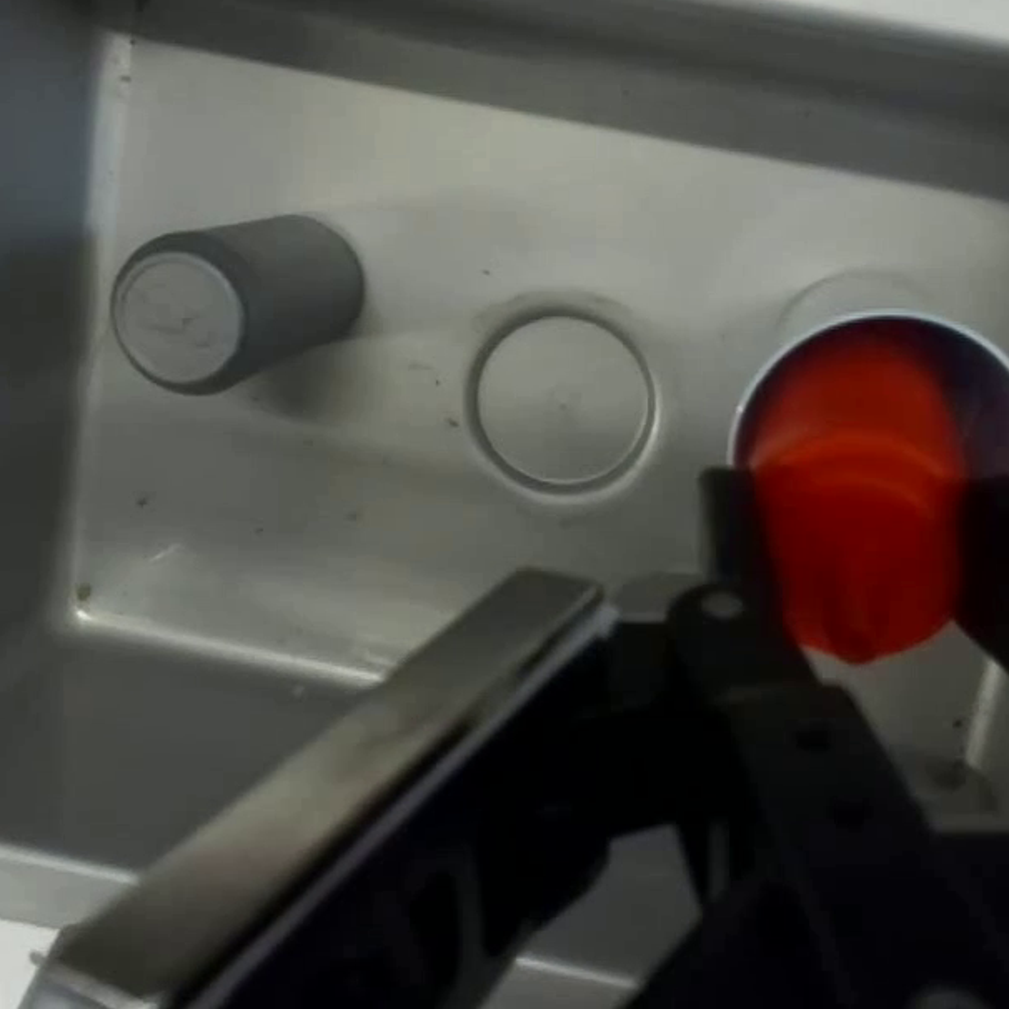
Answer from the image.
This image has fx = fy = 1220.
If only the left half of the picture were blacked out, would the squeeze bottle at (858,543) be mostly blacked out too? No
If the arm slides the grey cylinder at (237,303) to the left in the image, does that move it away from or toward the squeeze bottle at (858,543)? Away from
If objects were handed over in order from the top of the image to the bottom, which of the grey cylinder at (237,303) or the squeeze bottle at (858,543) would be handed over last? The squeeze bottle
If the picture were flipped upside down, would the grey cylinder at (237,303) be below the squeeze bottle at (858,543)? Yes
